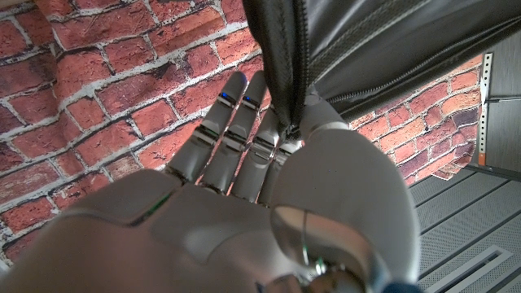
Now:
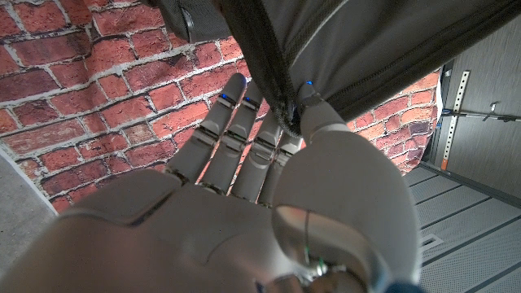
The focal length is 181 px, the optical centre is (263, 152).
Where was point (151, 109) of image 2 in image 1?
[135, 135]
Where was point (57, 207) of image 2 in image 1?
hidden
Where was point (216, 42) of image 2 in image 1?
[212, 44]
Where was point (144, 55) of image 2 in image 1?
[122, 69]
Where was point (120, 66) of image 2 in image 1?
[91, 85]
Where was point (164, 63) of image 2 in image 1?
[148, 76]
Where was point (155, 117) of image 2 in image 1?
[142, 145]
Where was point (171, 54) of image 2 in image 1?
[157, 64]
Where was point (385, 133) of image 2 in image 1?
[426, 130]
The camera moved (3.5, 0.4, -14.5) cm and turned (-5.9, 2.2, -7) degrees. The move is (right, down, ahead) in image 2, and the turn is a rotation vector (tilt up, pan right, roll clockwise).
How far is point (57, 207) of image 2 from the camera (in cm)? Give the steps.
In image 1: hidden, so can't triangulate
Estimated depth ≈ 63.2 cm
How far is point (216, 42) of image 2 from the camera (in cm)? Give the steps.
In image 1: (212, 44)
Lens distortion: small, but non-square pixels can throw off triangulation
Estimated depth ≈ 57.5 cm
